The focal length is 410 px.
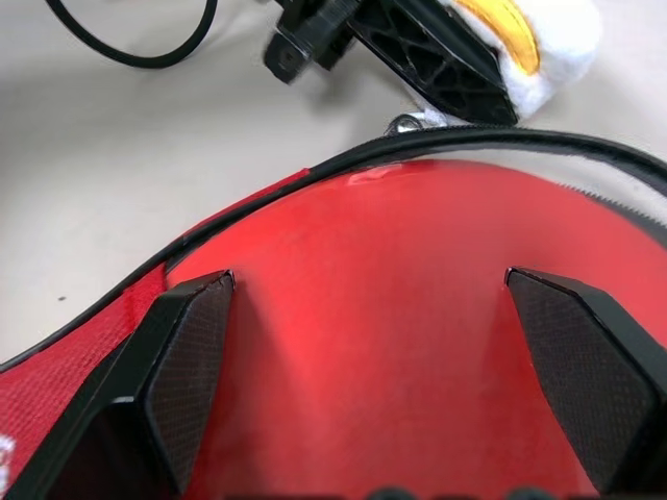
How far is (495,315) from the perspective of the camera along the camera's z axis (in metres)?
0.100

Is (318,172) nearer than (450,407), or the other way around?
(450,407)

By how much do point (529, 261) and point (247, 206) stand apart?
0.259 ft

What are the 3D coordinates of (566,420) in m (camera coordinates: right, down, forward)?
(0.044, 0.032, 0.076)

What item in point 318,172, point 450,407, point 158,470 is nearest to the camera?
point 158,470

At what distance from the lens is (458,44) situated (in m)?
0.126

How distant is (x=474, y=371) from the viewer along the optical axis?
93mm

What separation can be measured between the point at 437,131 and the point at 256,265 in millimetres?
69

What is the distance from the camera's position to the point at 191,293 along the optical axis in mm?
80

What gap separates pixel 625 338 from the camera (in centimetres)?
6.5

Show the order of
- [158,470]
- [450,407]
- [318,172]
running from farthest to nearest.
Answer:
[318,172], [450,407], [158,470]

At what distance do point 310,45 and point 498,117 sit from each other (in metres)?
0.068

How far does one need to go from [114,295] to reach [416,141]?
0.097m

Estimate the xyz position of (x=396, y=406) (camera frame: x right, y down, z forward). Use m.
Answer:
(0.015, 0.034, 0.089)

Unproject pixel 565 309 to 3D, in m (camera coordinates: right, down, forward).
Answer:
(0.045, 0.011, 0.077)

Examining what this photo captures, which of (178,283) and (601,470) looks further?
(178,283)

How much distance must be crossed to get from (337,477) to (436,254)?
0.057 m

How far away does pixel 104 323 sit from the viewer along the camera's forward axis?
0.320ft

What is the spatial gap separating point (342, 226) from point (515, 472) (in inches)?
2.65

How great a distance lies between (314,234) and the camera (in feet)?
0.356

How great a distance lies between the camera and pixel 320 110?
0.571 ft

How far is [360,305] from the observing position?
0.322 ft
